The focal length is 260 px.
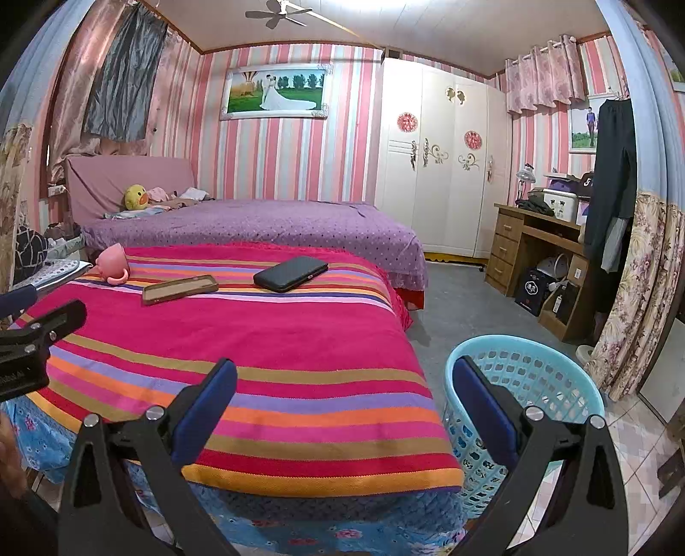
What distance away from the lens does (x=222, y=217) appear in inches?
55.78

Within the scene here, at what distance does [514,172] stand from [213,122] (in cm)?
362.4

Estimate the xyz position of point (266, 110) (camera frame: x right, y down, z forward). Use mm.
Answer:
(-906, -2027, 2558)

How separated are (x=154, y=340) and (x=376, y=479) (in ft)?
0.992

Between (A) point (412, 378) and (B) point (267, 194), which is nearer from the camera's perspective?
(A) point (412, 378)

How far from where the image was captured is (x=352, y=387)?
250mm

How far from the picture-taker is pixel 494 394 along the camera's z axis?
0.261ft

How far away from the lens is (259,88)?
244.0 centimetres

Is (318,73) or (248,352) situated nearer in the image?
(248,352)

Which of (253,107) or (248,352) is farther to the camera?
(253,107)

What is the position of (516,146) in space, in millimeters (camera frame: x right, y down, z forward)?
(1980, -1537, 2239)

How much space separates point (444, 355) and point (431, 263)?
162.8 centimetres

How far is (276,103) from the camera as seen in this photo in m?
2.539

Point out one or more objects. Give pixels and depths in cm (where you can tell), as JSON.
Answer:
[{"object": "light-blue plastic basket", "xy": [525, 402]}, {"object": "black wallet", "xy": [291, 274], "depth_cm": 49.0}, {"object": "striped cover", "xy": [274, 342], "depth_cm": 30.8}, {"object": "pink mug", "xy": [112, 262]}, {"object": "brown phone case", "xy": [180, 290], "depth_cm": 41.5}]

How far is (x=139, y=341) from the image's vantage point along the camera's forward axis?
0.261m

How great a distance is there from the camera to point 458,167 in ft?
7.763

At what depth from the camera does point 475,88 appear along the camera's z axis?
2051 millimetres

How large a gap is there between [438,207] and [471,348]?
245.6 cm
